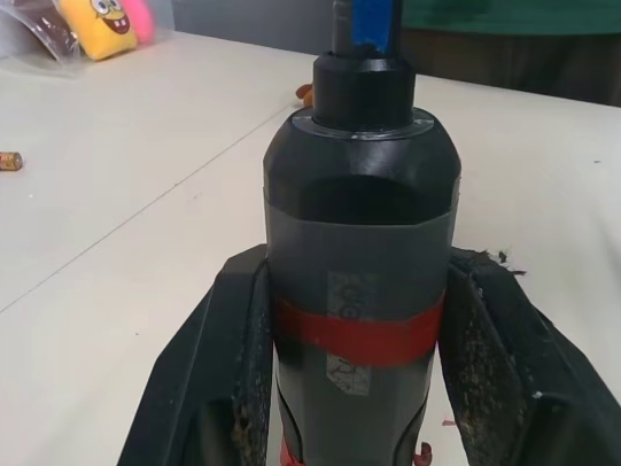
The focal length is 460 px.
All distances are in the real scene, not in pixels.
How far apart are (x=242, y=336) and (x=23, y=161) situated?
1.407 feet

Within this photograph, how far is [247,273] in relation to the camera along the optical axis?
8.0cm

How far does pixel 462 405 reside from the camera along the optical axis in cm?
7.7

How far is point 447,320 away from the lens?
8.2cm

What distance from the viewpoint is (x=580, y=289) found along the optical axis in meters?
0.294

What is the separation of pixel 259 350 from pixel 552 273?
290mm

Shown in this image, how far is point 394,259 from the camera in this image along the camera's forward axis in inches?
2.76

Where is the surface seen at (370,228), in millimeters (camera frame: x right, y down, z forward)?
(9, -1, 68)

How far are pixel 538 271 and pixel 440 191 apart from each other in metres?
0.276

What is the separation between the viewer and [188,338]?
0.068 metres

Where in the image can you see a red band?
(359, 331)

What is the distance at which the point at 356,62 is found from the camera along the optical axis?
2.69 inches

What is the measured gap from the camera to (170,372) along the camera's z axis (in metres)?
0.064

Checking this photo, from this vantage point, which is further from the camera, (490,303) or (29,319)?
(29,319)

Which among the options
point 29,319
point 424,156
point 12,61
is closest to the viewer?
point 424,156

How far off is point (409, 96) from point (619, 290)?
0.973 feet

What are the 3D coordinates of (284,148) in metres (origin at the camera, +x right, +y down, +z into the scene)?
(-0.004, -0.014, 0.074)
